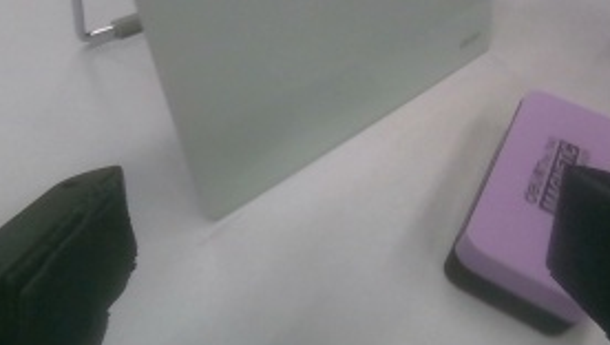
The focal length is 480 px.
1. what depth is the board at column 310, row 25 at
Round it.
20 centimeters
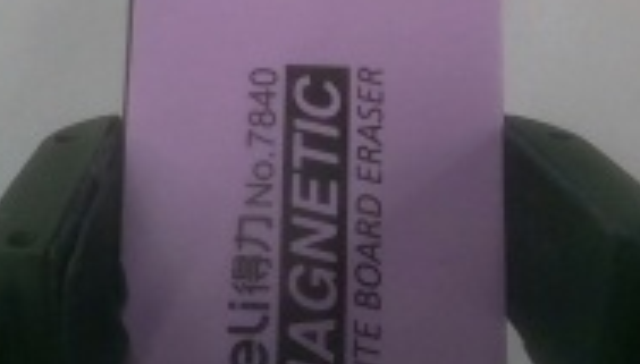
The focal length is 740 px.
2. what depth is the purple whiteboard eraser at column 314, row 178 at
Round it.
8 centimeters
